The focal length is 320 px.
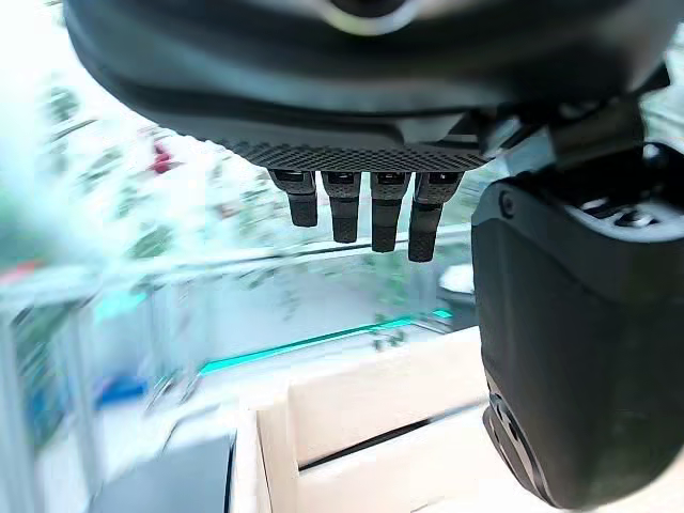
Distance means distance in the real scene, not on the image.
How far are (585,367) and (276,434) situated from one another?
0.20 metres

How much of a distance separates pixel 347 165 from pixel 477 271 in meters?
0.04

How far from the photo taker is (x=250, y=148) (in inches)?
2.57

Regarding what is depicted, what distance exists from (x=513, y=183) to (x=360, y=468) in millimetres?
249

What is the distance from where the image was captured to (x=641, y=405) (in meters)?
0.06

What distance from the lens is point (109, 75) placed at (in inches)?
1.84

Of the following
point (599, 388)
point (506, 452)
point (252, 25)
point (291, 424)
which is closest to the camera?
point (252, 25)

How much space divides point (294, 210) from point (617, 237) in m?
0.14

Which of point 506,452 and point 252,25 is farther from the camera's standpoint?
point 506,452

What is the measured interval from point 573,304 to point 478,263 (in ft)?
0.09

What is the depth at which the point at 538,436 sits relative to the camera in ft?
0.27

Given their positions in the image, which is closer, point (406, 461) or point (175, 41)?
point (175, 41)

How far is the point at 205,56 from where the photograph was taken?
1.71 inches

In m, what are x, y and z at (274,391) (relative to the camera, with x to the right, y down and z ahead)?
(-0.057, 0.085, 0.221)

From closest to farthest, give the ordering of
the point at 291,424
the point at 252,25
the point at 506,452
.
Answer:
the point at 252,25
the point at 506,452
the point at 291,424

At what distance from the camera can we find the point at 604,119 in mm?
51

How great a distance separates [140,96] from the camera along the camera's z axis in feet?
0.16

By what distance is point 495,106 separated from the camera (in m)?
0.05

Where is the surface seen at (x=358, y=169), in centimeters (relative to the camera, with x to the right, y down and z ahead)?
(0.0, -2.6, 8.6)

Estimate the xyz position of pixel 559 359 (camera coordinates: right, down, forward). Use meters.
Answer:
(0.038, 0.018, 0.062)

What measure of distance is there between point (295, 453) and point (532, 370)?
204 millimetres

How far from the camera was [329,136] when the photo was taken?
0.187ft

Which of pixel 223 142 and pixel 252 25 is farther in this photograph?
pixel 223 142
